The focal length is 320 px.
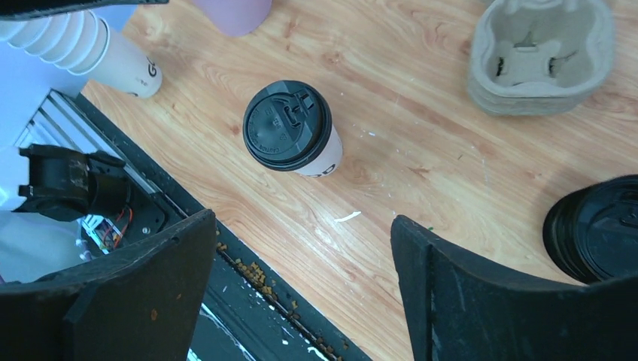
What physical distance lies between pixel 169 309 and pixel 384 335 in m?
0.307

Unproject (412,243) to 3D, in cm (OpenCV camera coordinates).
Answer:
(3.4, 2.3, 11.4)

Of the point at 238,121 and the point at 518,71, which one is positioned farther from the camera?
the point at 238,121

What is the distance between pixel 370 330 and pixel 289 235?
0.478 ft

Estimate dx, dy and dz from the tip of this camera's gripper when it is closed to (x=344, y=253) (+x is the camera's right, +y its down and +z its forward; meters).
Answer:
(0.041, 0.070, 0.234)

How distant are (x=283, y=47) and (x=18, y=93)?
1.708ft

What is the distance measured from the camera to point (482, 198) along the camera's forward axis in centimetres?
34.8

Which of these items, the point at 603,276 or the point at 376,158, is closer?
the point at 603,276

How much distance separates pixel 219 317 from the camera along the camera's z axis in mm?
419

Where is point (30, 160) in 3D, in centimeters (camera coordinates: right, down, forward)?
(-33.0, -2.1, 37.0)

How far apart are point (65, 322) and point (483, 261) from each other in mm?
98

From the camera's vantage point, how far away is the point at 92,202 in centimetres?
43.8

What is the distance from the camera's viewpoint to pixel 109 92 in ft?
1.882

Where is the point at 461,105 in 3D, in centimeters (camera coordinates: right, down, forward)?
(16.9, -8.5, 37.4)

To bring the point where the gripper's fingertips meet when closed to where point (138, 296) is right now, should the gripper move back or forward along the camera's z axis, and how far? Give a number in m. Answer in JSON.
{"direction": "back", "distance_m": 0.064}

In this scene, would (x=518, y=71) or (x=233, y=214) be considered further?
(x=233, y=214)

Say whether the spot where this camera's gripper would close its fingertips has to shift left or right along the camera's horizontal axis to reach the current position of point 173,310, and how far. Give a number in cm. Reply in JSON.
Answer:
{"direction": "left", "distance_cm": 4.1}

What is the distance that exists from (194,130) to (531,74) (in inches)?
17.24

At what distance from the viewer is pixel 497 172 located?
0.348 meters

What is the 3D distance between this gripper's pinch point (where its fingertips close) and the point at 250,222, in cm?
29.6

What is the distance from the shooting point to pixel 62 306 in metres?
0.060

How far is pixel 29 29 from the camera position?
36.4 centimetres

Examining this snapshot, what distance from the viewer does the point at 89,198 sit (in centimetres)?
43.5

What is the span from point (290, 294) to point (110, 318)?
35.6 centimetres

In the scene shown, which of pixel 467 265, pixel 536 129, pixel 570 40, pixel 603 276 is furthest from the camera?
pixel 536 129

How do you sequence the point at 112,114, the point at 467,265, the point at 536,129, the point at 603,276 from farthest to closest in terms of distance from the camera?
the point at 112,114
the point at 536,129
the point at 603,276
the point at 467,265

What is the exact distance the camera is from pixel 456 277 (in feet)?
0.258
